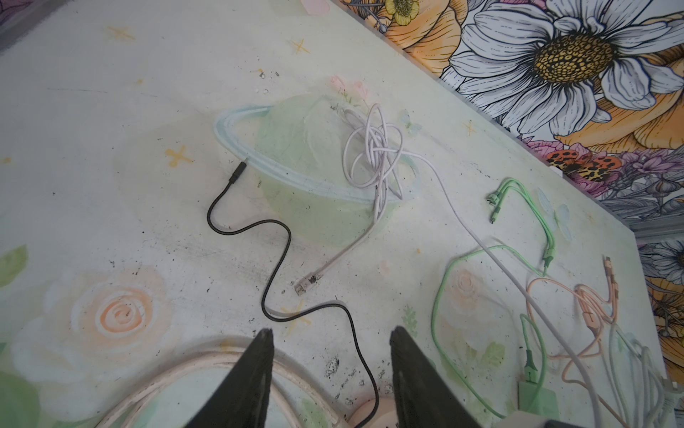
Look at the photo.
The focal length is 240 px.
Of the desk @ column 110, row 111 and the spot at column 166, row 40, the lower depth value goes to the desk @ column 110, row 111.
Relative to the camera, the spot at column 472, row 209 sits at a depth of 388 mm.
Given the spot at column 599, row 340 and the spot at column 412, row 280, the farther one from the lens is the spot at column 599, row 340.
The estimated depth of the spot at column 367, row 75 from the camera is 376 mm.
